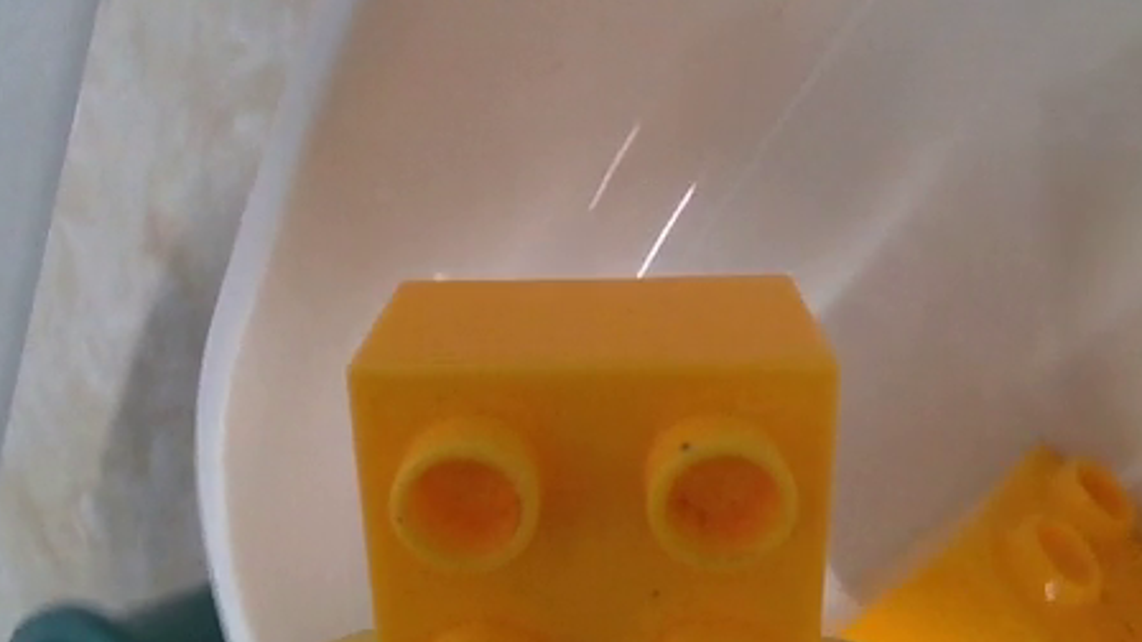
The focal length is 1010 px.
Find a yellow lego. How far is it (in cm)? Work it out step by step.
Position in the image: (592, 457)
Opposite edges: (375, 596), (819, 596)
Size in the image = 819 - 375 = 444 px
True size ≈ 3.0 cm
Depth = focal length * true size / size in the image = 1010 * 3.0 / 444 = 6.8 cm
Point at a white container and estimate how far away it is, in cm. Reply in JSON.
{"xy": [985, 11], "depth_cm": 11.0}
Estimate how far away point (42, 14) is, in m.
0.23
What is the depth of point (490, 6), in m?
0.10
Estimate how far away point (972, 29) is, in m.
0.11
